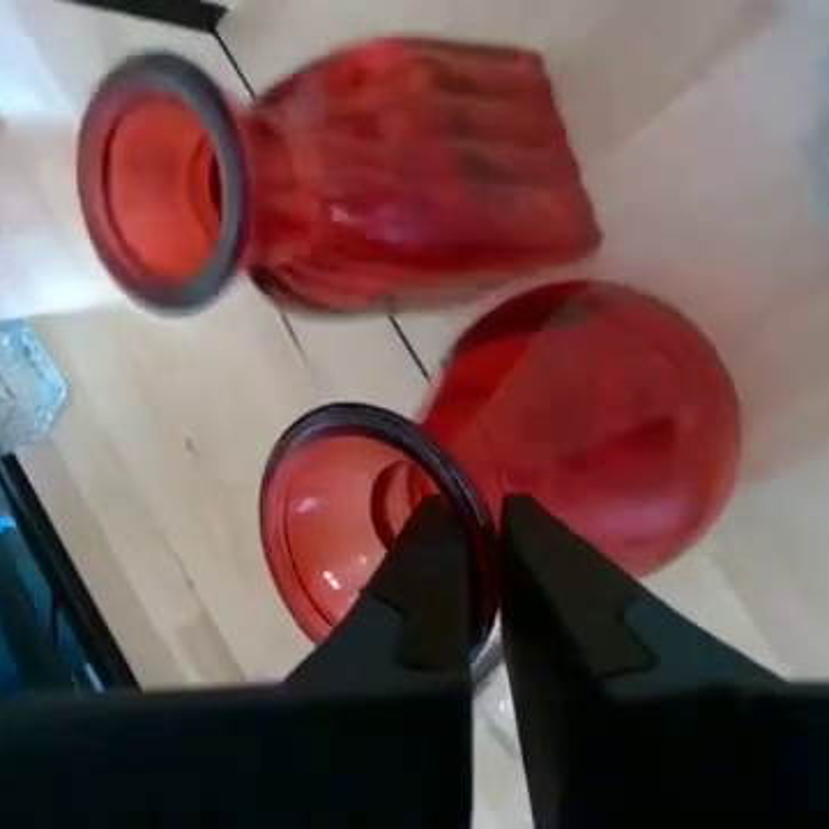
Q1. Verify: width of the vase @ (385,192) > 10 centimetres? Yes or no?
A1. No

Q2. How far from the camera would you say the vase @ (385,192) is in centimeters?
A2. 12.6 centimetres

